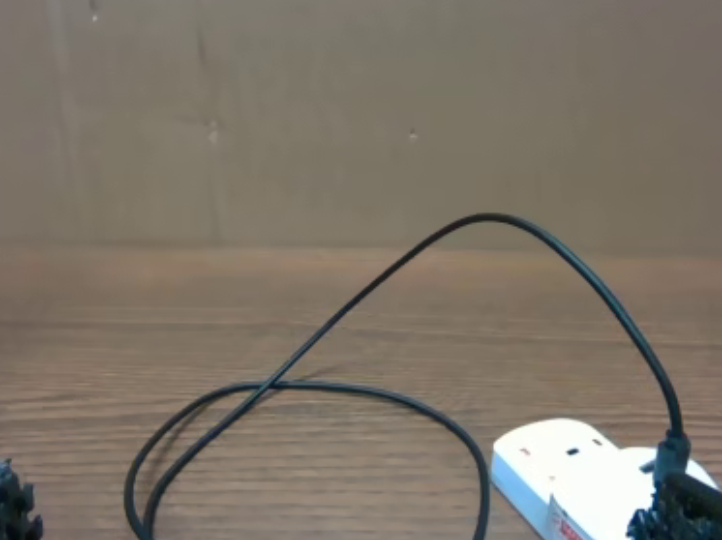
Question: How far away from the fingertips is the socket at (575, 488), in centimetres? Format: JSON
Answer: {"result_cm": 21.2}

